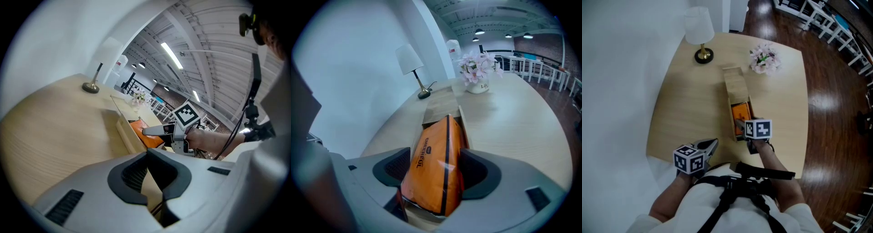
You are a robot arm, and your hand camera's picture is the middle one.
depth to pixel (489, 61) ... 18.9 cm.
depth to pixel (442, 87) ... 54.6 cm.
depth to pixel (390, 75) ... 49.5 cm.
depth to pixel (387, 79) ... 47.9 cm.
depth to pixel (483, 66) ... 18.9 cm.
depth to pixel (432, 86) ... 64.9 cm.
